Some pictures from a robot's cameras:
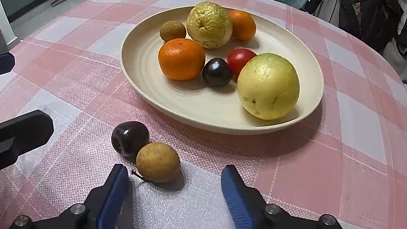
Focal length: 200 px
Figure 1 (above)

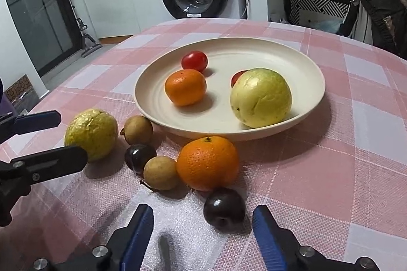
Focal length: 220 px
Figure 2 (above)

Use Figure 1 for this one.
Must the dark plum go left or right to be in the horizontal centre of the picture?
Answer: Right.
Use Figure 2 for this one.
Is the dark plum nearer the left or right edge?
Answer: Left.
